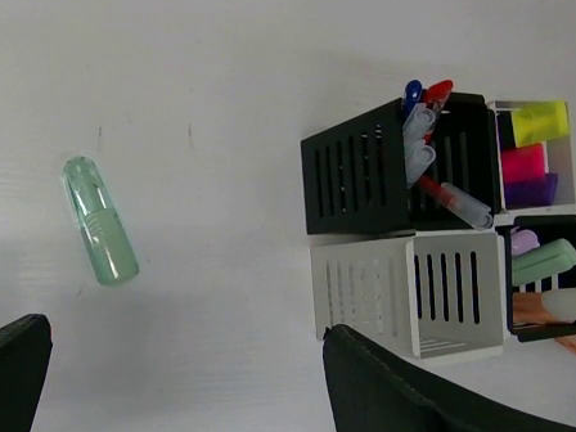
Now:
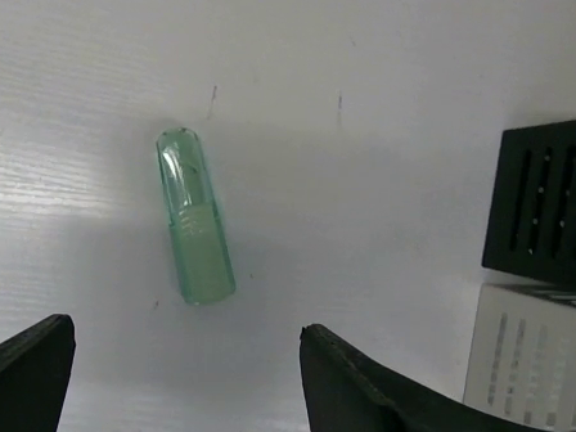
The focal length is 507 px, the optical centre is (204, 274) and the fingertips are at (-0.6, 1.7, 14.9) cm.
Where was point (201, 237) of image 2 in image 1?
[107, 234]
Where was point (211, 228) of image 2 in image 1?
[114, 226]
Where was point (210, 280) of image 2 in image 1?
[118, 266]
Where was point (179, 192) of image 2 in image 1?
[86, 202]
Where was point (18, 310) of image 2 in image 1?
out of view
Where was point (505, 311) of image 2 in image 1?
[327, 259]
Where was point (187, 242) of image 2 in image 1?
[96, 238]
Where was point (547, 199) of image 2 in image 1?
[332, 178]
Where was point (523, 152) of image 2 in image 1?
[314, 151]
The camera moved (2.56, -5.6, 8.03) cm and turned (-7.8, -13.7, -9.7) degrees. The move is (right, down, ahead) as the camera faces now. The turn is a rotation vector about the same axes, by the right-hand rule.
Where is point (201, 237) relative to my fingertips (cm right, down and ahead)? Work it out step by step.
Same point in image 1: (107, 234)
Lens distortion: small
Without the rotation = (107, 234) rotated by (7.8, 13.7, 9.7) degrees = (242, 159)
Shift in y = 159 - 237 = -78 px
Pixels from centre = 159 - 274 = -115 px
Depth = (focal length * move down - pixels from centre * move ahead) / shift = (507 * (-5.6) - (-115) * 8.03) / (-78) = (-2839.2 - (-923.45)) / (-78) = -1915.75 / (-78) = 24.6 cm
Right of the camera = (x - centre x) * depth / focal length = (201 - 204) * 24.6 / 507 = -0.1 cm
Down from the camera = (y - centre y) * depth / focal length = (237 - 274) * 24.6 / 507 = -1.8 cm
From the fingertips = (right, down, depth) - fingertips = (-0.1, -1.8, 24.6) - (-0.6, 1.7, 14.9) = (0.5, -3.5, 9.7) cm
Between the fingers? no
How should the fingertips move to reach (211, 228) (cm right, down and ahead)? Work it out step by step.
Same point in image 1: (114, 226)
Lens distortion: small
Without the rotation = (114, 226) rotated by (7.8, 13.7, 9.7) degrees = (251, 152)
Shift in y = 152 - 228 = -76 px
Pixels from centre = 152 - 274 = -122 px
Depth = (focal length * move down - pixels from centre * move ahead) / shift = (507 * (-5.6) - (-122) * 8.03) / (-76) = (-2839.2 - (-979.66)) / (-76) = -1859.54 / (-76) = 24.5 cm
Right of the camera = (x - centre x) * depth / focal length = (211 - 204) * 24.5 / 507 = 0.3 cm
Down from the camera = (y - centre y) * depth / focal length = (228 - 274) * 24.5 / 507 = -2.2 cm
From the fingertips = (right, down, depth) - fingertips = (0.3, -2.2, 24.5) - (-0.6, 1.7, 14.9) = (0.9, -3.9, 9.6) cm
Between the fingers? no
